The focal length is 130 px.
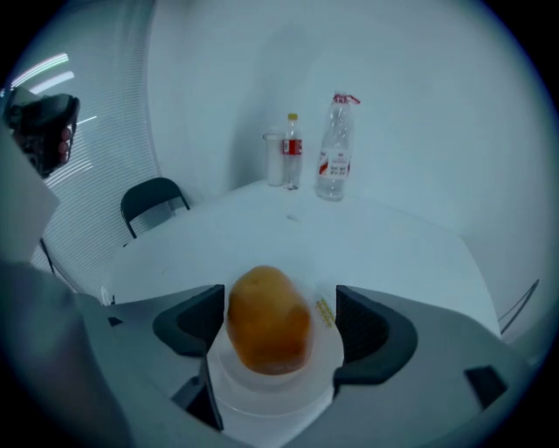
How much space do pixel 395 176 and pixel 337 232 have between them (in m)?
0.293

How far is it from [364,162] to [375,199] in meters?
0.131

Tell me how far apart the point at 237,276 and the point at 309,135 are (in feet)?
1.594

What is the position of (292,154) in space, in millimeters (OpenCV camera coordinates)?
(41, -222, 408)

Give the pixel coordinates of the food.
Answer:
(269, 319)

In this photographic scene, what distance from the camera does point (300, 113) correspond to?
389 millimetres

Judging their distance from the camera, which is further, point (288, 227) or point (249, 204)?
point (249, 204)

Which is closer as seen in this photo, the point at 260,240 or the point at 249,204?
the point at 260,240

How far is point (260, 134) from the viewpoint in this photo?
508 millimetres

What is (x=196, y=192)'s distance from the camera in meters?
0.989

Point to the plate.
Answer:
(274, 398)

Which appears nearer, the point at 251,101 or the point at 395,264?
the point at 395,264

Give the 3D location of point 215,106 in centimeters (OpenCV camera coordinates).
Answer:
(-34.1, -61.2, 52.6)

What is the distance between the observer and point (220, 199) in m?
0.422

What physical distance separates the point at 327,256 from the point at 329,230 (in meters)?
0.079

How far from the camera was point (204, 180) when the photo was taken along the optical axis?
0.925 m

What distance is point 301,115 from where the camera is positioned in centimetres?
39.2

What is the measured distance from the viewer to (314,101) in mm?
343

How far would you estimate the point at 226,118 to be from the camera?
53.7cm
